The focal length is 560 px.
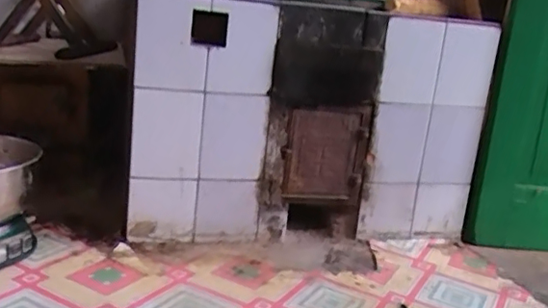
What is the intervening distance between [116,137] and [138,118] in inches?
18.17

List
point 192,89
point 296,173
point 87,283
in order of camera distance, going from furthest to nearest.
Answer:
point 296,173 → point 192,89 → point 87,283

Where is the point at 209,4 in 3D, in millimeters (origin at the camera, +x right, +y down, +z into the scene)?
(-137, -318, 1166)

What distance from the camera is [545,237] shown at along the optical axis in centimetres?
143.0

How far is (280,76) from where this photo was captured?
126.2 cm

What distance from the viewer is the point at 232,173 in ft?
4.221

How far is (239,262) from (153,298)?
0.237 m

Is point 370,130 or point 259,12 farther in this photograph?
point 370,130

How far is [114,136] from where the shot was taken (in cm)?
161.8

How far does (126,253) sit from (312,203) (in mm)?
460

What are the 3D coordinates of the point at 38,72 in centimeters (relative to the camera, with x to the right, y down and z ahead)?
(-62.6, -21.6, 145.0)

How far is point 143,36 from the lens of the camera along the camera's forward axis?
115.1 cm

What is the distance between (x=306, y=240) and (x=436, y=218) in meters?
0.342

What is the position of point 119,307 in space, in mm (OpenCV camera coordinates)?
(-281, 280, 1017)

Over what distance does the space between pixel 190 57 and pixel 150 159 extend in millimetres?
242

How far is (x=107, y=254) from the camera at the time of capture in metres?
1.224

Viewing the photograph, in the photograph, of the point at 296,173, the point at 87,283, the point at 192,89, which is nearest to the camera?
the point at 87,283

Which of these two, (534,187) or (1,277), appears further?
(534,187)

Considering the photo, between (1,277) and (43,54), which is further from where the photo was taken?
(43,54)

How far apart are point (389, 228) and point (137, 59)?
0.747 metres

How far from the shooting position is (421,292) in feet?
3.935

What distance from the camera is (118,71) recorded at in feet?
4.952

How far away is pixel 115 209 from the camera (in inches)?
64.27
